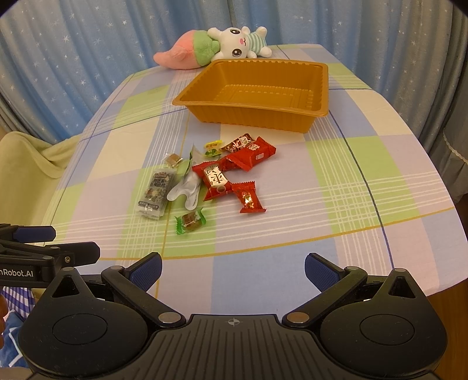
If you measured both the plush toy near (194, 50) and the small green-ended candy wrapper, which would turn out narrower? small green-ended candy wrapper
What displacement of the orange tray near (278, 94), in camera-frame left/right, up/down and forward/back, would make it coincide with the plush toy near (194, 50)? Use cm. left: 21.6, up: 20.8 and forward: 8.9
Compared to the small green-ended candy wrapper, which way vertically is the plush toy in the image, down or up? up
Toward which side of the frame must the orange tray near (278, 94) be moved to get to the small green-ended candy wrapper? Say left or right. left
